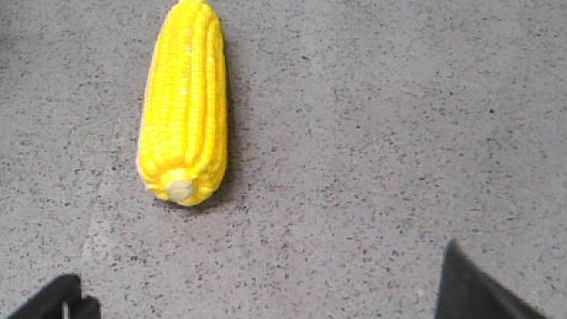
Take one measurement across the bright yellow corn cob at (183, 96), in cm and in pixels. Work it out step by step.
Real span ~ 4.6 cm
Edges: (145, 93), (225, 101)
Apparent span = sqrt((225 - 145)**2 + (101 - 93)**2) = 80 px
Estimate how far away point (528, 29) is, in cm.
43.4
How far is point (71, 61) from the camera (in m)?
0.441
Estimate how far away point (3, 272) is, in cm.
32.4
